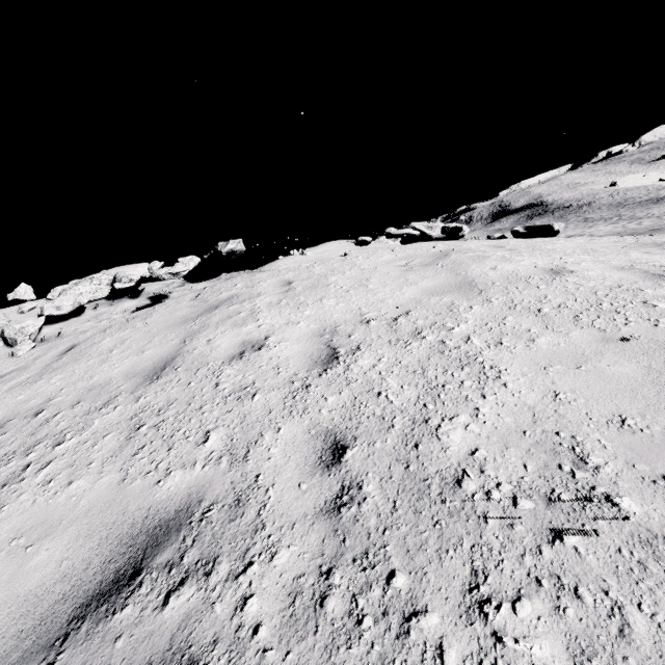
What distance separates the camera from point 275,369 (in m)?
3.59

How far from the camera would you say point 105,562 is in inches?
79.7

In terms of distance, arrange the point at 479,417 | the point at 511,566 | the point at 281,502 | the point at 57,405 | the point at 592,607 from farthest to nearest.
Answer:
the point at 57,405 > the point at 479,417 > the point at 281,502 > the point at 511,566 > the point at 592,607

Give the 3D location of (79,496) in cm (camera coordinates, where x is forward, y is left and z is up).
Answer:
(258, 197, -127)

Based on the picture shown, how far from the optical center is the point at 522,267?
464cm

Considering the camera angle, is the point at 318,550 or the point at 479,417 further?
the point at 479,417

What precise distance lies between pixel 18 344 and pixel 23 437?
4.80 meters

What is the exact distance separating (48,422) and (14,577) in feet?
6.86

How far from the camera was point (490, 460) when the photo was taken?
199cm

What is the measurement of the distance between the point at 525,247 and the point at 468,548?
6260mm

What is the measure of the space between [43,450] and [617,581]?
443 centimetres

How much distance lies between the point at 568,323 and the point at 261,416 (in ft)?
9.61

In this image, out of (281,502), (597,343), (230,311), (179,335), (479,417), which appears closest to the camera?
(281,502)

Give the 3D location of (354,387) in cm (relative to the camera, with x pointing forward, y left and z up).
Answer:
(304, -20, -50)

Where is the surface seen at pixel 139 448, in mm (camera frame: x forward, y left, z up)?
(2902, 1682, -1011)

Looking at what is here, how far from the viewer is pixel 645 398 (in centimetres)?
211

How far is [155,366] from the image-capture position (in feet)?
14.1

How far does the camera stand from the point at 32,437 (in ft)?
11.6

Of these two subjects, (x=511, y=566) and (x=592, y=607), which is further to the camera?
(x=511, y=566)

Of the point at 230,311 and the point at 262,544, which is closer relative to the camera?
the point at 262,544

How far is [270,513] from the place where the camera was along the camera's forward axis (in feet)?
6.73

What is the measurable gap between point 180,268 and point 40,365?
3058mm

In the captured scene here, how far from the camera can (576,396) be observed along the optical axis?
2268mm
